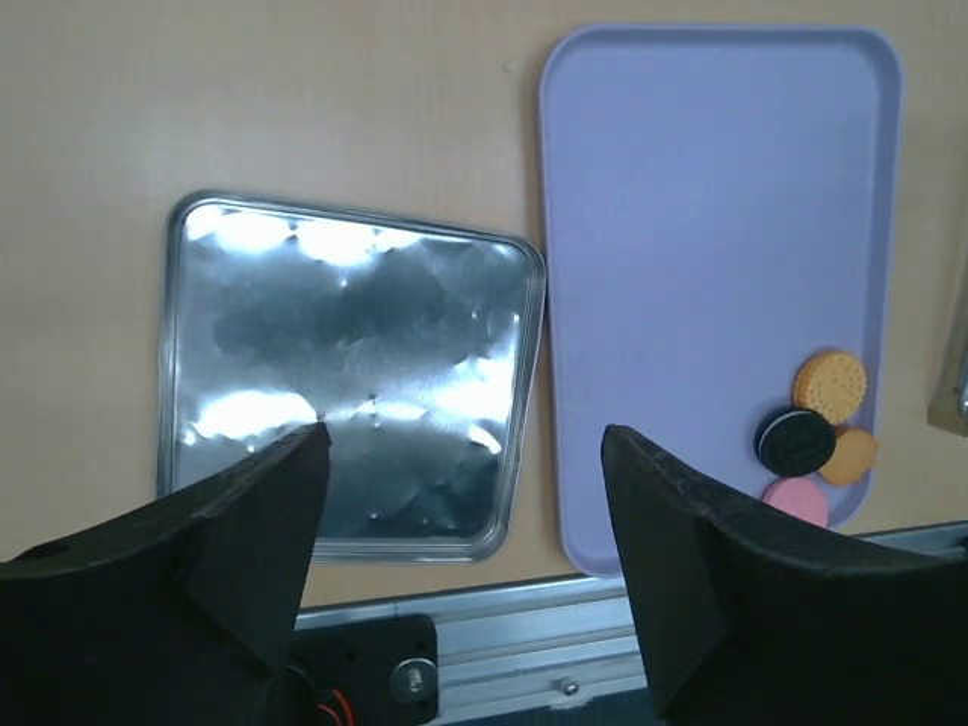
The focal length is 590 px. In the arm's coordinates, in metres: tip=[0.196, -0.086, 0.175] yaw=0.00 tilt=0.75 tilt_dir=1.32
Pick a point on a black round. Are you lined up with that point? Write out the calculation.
Black round: at (794, 437)
Where the gripper would land, going straight down: (405, 349)
Error right in the image ≈ 0.234 m
Error up in the image ≈ -0.060 m
Image right, in the arm's axes = (cos(yaw), sin(yaw)) = (cos(0.00), sin(0.00)) = (1.000, 0.000)
Image up, in the arm's axes = (-sin(yaw), cos(yaw)) = (0.000, 1.000)
Move = error right · image right + error up · image up = 0.234 · (1.000, 0.000) + (-0.060) · (0.000, 1.000) = (0.234, -0.060) m
Goal = tip + move = (0.196, -0.086) + (0.234, -0.060) = (0.430, -0.146) m
Distance to move = √(0.234² + (-0.060)²) = 0.242 m
Lined up (within 0.02 m)? 0.242 ≥ 0.02, so no
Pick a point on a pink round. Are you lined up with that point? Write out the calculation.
Pink round: at (797, 498)
Where the gripper would land, going straight down: (405, 349)
Error right in the image ≈ 0.248 m
Error up in the image ≈ -0.104 m
Image right, in the arm's axes = (cos(yaw), sin(yaw)) = (cos(0.00), sin(0.00)) = (1.000, 0.000)
Image up, in the arm's axes = (-sin(yaw), cos(yaw)) = (0.000, 1.000)
Move = error right · image right + error up · image up = 0.248 · (1.000, 0.000) + (-0.104) · (0.000, 1.000) = (0.248, -0.104) m
Goal = tip + move = (0.196, -0.086) + (0.248, -0.104) = (0.444, -0.190) m
Distance to move = √(0.248² + (-0.104)²) = 0.269 m
Lined up (within 0.02 m)? 0.269 ≥ 0.02, so no
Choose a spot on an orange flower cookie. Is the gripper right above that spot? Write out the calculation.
Orange flower cookie: at (832, 378)
Where the gripper would land, going straight down: (405, 349)
Error right in the image ≈ 0.263 m
Error up in the image ≈ -0.026 m
Image right, in the arm's axes = (cos(yaw), sin(yaw)) = (cos(0.00), sin(0.00)) = (1.000, 0.000)
Image up, in the arm's axes = (-sin(yaw), cos(yaw)) = (0.000, 1.000)
Move = error right · image right + error up · image up = 0.263 · (1.000, 0.000) + (-0.026) · (0.000, 1.000) = (0.263, -0.026) m
Goal = tip + move = (0.196, -0.086) + (0.263, -0.026) = (0.459, -0.112) m
Distance to move = √(0.263² + (-0.026)²) = 0.264 m
Lined up (within 0.02 m)? 0.264 ≥ 0.02, so no
